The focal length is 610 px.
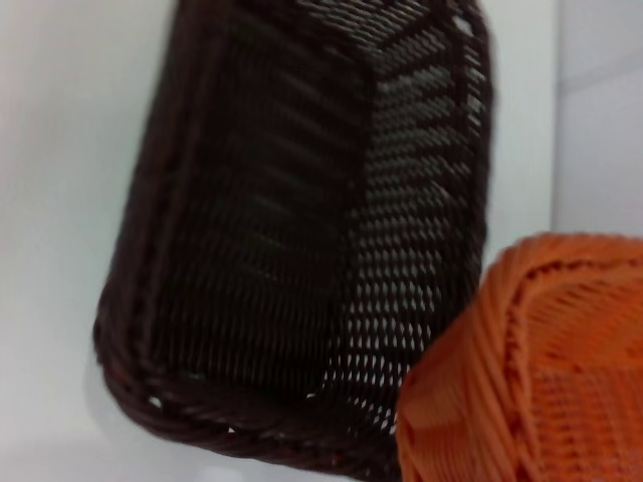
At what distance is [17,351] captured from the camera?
0.879ft

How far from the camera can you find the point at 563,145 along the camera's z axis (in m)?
0.583

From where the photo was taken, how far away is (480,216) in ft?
1.155

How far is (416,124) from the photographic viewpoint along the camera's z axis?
0.393 metres

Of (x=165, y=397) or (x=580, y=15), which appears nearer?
(x=165, y=397)

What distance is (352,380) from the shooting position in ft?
1.184

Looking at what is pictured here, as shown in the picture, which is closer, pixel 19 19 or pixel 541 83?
pixel 19 19

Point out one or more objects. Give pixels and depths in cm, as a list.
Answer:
- brown basket [302,201]: 37.3 cm

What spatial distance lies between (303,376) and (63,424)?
0.133 meters

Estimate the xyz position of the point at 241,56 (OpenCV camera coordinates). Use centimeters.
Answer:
(-5.1, -10.9, 35.7)

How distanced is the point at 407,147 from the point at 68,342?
0.753 ft

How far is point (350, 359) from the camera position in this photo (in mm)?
368

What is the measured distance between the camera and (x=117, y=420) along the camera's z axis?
291 mm

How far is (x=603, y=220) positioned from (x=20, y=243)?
46.0cm

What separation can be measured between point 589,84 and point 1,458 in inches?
21.97

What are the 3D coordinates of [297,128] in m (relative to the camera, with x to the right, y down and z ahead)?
(-0.019, -0.071, 0.377)

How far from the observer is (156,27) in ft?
1.080

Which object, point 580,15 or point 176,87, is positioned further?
point 580,15
